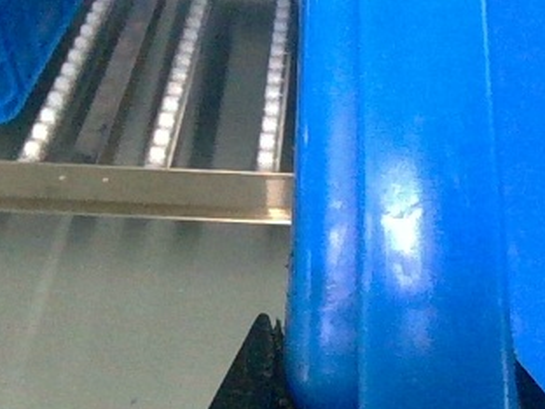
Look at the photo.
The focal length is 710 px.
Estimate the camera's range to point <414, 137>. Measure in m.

0.075 metres

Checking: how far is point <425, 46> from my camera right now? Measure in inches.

3.0 inches

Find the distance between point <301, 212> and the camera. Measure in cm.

8.0 centimetres

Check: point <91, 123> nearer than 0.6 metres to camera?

no

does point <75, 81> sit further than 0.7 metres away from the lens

yes

